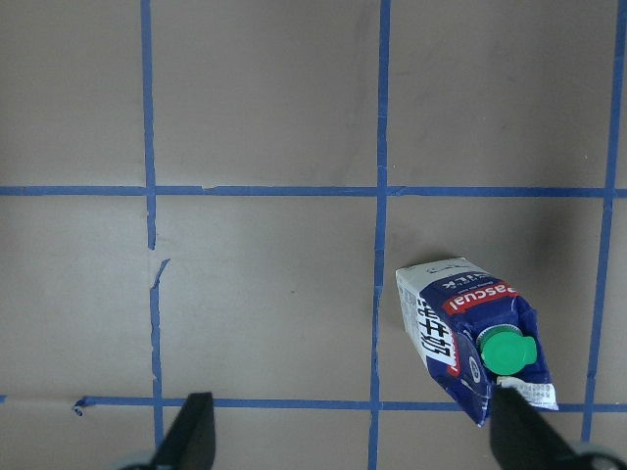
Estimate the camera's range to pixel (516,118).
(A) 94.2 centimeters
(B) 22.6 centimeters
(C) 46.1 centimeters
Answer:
(C) 46.1 centimeters
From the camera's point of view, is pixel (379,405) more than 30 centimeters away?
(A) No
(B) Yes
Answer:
(B) Yes
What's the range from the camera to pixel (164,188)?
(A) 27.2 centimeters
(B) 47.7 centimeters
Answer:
(B) 47.7 centimeters
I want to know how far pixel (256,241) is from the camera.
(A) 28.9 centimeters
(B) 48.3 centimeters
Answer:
(B) 48.3 centimeters
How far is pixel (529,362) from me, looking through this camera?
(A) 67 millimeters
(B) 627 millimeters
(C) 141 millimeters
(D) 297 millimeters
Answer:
(D) 297 millimeters
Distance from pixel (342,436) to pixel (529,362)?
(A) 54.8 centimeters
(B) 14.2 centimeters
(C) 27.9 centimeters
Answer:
(C) 27.9 centimeters
